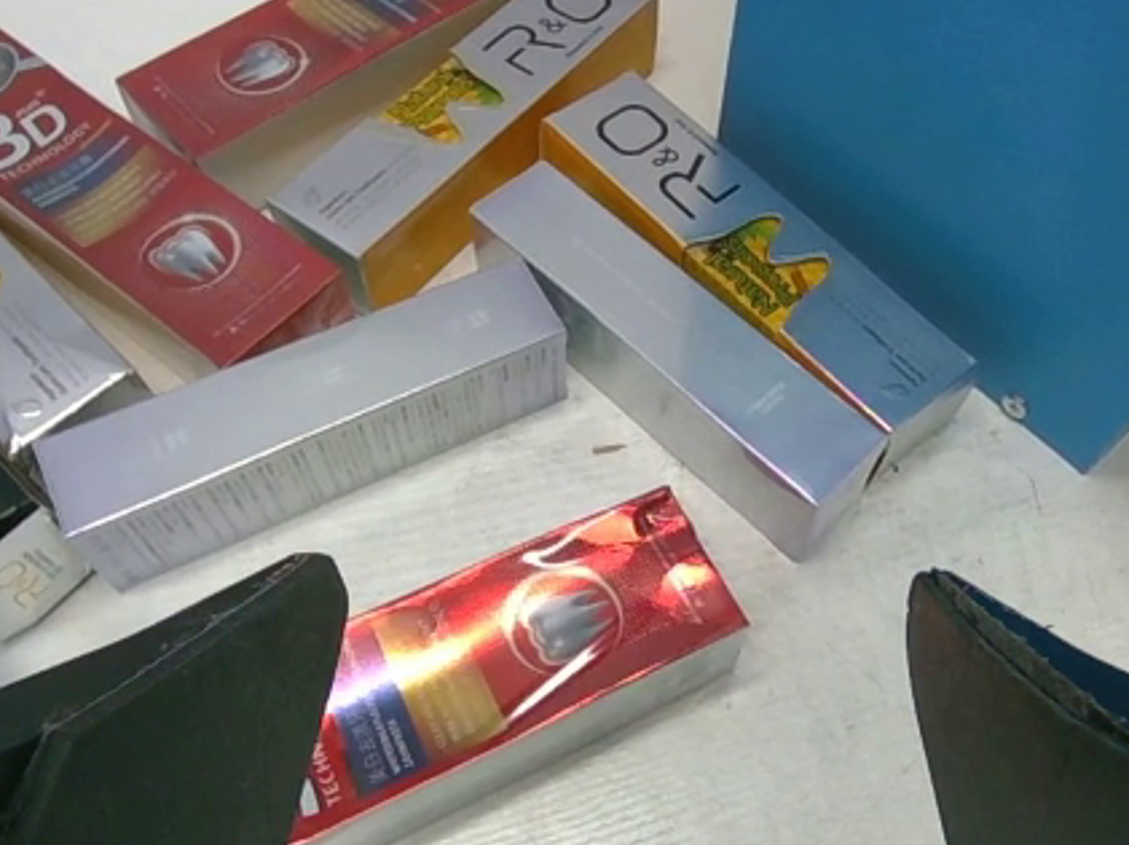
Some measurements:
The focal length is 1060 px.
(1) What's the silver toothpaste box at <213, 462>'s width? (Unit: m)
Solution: 0.052 m.
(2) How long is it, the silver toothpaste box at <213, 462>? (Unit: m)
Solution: 0.165 m.
